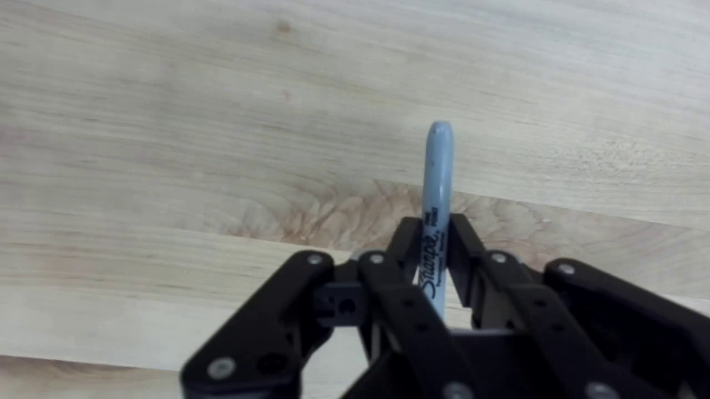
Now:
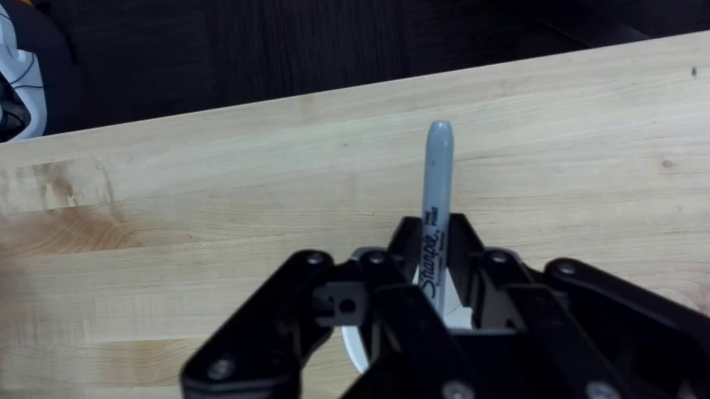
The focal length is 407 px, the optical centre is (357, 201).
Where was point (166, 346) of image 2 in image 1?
out of view
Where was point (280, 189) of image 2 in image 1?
out of view
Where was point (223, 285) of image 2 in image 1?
out of view
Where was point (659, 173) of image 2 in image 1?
[273, 37]
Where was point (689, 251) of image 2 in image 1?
[288, 158]
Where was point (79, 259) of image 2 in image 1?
out of view
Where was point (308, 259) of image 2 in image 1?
on the gripper
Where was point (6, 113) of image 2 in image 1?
out of view
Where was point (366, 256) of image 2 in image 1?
on the gripper
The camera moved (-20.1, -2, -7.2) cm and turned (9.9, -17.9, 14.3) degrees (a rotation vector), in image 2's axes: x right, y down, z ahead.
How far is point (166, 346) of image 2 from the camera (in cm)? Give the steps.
Same point in image 1: out of view, so can't triangulate
Depth ≈ 36.6 cm
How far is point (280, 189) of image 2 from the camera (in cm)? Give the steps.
Same point in image 1: out of view, so can't triangulate
Depth ≈ 33.6 cm
